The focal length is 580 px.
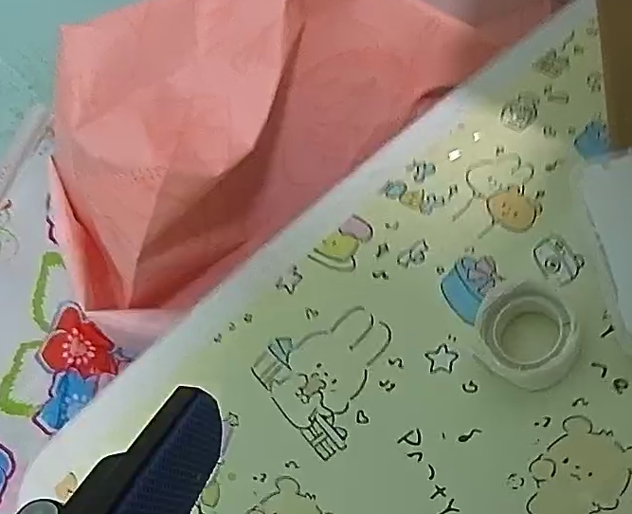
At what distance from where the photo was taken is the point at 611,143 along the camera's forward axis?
0.782 feet

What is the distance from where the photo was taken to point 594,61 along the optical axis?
0.873 ft

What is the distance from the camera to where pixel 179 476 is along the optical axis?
0.10 meters

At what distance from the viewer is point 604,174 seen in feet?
0.72

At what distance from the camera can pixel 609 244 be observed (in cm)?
20.7
